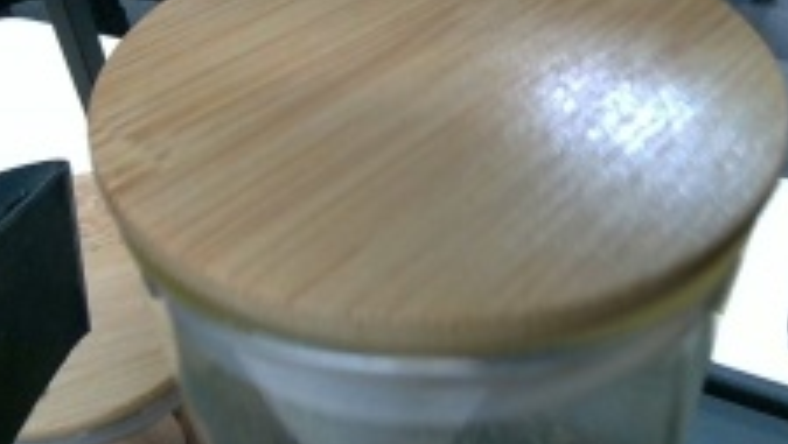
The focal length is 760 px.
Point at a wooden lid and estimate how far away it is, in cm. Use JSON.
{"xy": [439, 124], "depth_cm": 6.8}
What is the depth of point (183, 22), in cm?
8.5
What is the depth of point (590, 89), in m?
0.07
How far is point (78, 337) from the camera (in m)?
0.09
